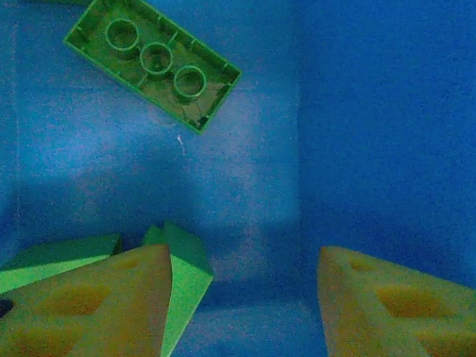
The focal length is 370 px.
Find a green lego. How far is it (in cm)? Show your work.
Location: (142, 49)
Edges: (87, 9), (220, 105)
Apparent size = √((220 − 87)² + (105 − 9)²) = 164 px
Physical size ≈ 6.5 cm
Depth = focal length × physical size ÷ apparent size = 370 × 6.5 ÷ 164 = 14.7 cm
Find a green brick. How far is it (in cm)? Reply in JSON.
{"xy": [37, 263], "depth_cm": 13.0}
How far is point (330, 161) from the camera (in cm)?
14.5
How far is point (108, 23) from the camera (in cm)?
15.4
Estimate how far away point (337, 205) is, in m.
0.139
